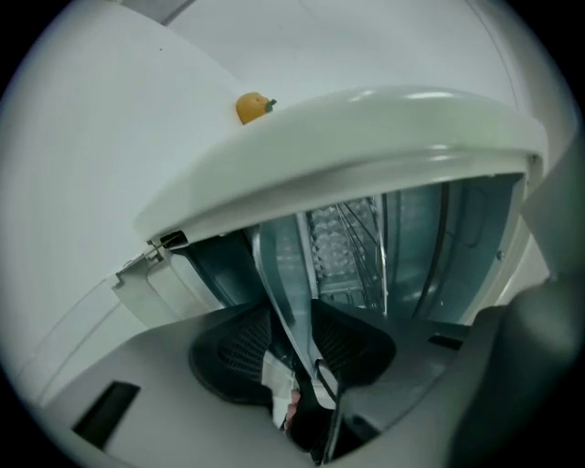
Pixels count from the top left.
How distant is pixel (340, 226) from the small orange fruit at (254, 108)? Approx. 33.1 cm
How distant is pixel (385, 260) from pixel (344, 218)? Approx. 13.0 cm
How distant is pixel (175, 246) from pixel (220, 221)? Approx. 4.2 cm
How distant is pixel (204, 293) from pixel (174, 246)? Approx. 4.2 cm
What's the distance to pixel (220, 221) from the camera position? Approx. 4.7 cm
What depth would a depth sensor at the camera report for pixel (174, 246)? Approx. 6.2 cm
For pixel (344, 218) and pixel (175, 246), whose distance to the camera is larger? Pixel (344, 218)
